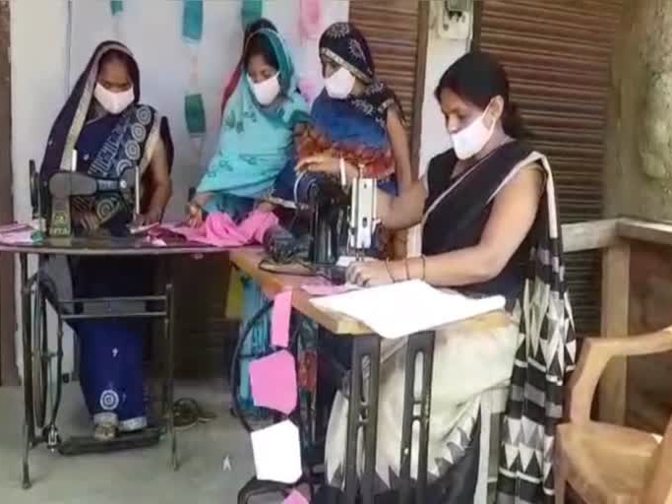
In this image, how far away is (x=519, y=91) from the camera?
12.3 ft

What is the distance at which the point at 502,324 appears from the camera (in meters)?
2.15

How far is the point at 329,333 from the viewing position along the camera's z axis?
237 centimetres

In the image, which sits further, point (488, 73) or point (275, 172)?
point (275, 172)

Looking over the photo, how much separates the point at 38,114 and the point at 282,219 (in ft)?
3.96

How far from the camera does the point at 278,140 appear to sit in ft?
10.4

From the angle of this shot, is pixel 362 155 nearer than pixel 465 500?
No

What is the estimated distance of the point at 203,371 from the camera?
12.8 ft

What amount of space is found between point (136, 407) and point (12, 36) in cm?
148

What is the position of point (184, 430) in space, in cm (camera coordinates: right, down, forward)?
(-53, 63, 329)

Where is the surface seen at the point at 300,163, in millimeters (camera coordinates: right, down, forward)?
(-109, -270, 2853)

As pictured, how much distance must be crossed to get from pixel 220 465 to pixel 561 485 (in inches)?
49.6

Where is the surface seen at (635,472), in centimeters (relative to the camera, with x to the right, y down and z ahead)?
(63, 46, 196)

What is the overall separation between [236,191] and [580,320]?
1516 millimetres

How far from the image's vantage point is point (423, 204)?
2.59 meters

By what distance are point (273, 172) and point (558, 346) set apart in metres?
1.31

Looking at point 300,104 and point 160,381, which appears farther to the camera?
point 160,381

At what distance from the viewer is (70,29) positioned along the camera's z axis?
358cm

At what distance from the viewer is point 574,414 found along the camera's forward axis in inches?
84.0

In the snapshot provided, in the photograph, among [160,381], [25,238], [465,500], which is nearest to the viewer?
[465,500]

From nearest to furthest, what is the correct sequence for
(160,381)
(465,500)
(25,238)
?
(465,500) → (25,238) → (160,381)

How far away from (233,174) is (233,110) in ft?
0.74

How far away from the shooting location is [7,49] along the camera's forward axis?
3.52 metres
